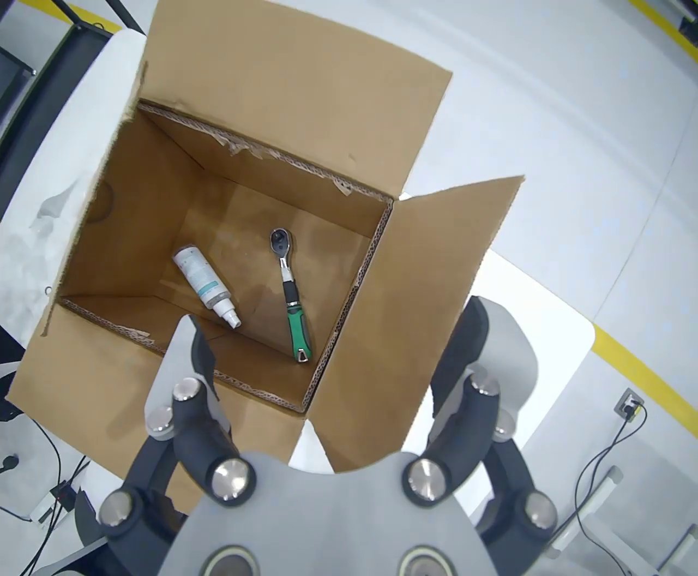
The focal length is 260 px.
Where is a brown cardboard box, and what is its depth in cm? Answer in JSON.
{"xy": [268, 117], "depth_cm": 24.0}
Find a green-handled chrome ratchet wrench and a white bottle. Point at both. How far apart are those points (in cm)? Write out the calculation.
Green-handled chrome ratchet wrench: at (280, 237), depth ~ 38.8 cm
White bottle: at (194, 267), depth ~ 36.5 cm
Gap in the image plane ~ 12.2 cm
Depth gap = 38.8 - 36.5 = 2.3 cm
Distance = sqrt(gap in the image plane**2 + depth gap**2) = sqrt(12.2**2 + 2.3**2) = 12.4 cm
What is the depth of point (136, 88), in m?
0.22
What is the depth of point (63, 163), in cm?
42.6
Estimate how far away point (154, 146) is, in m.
0.30
